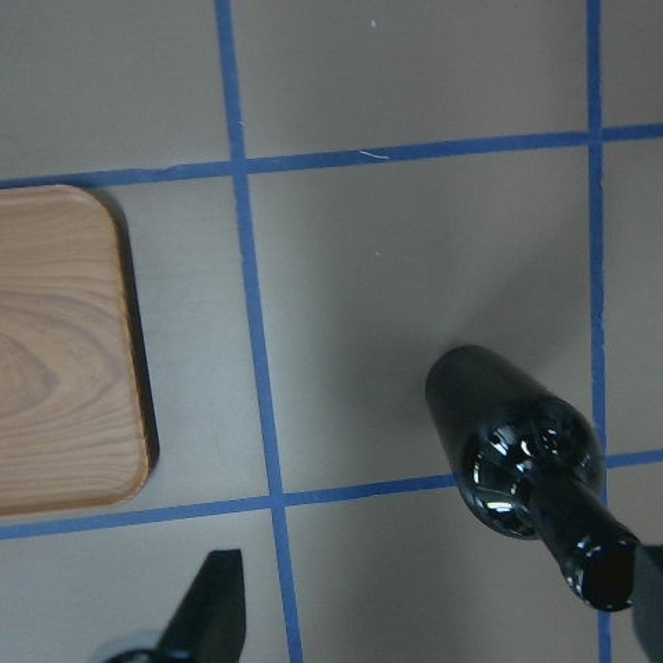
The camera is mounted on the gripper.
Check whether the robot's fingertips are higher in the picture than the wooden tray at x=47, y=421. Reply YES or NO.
NO
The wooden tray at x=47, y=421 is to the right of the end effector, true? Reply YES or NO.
NO
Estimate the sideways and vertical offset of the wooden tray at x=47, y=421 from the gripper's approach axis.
left 9.8 in, down 1.4 in
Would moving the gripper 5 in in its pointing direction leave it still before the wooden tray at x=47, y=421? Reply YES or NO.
YES
